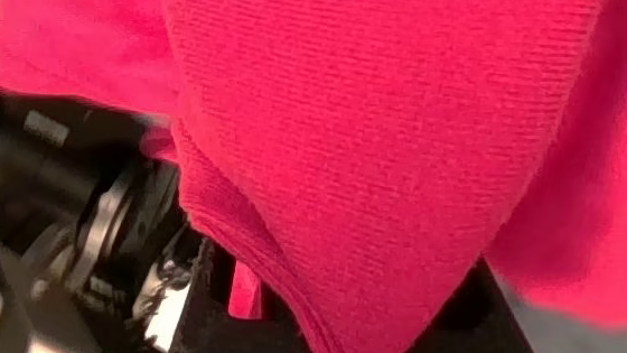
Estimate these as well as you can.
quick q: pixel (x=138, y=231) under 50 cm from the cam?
No

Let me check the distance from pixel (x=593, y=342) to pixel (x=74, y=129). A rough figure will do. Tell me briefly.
Roughly 52 cm.

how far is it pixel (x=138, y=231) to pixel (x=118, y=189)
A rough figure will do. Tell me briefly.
~9 cm

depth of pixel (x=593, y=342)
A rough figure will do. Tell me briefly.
Estimated at 30 cm.

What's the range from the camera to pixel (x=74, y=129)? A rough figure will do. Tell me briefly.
I'd estimate 68 cm.

